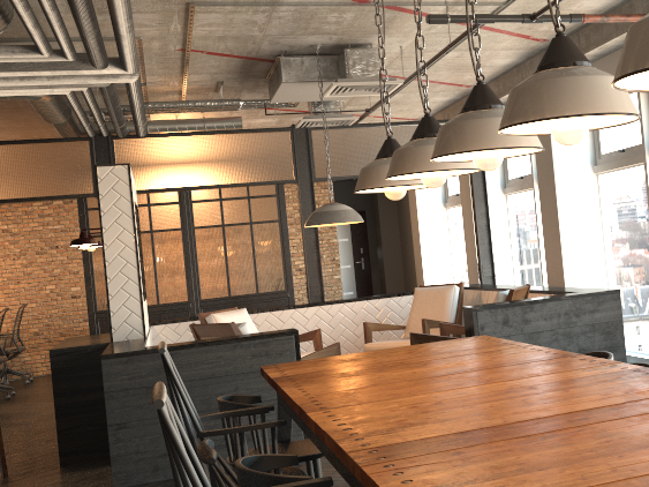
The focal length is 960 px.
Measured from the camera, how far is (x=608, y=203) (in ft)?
29.9

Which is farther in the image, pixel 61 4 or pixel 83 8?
pixel 61 4

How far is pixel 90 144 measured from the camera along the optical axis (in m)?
10.5

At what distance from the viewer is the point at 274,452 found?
3.63 metres

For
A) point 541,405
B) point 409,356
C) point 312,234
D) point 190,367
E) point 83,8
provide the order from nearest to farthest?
point 541,405 < point 409,356 < point 83,8 < point 190,367 < point 312,234

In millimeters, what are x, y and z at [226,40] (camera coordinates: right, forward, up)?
(-752, 8148, 1635)

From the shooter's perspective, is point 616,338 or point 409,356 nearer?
point 409,356

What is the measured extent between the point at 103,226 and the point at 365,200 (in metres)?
11.1

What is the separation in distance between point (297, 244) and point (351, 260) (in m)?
2.84

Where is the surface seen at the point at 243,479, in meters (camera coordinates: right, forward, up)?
(-0.20, 2.77, -0.64)

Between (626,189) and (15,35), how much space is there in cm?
515

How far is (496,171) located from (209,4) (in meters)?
5.86

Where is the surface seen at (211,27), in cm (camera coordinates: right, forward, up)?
(-81, 766, 164)

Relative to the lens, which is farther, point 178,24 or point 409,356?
point 178,24

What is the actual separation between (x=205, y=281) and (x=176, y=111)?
2.31 meters

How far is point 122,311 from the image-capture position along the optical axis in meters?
7.56

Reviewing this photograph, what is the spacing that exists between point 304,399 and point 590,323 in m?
3.87

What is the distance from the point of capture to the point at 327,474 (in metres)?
5.87

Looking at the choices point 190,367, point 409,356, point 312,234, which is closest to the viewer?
point 409,356

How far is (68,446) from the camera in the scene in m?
7.49

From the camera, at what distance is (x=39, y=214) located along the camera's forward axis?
1511cm

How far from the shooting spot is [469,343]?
474 cm

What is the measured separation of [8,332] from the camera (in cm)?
1501
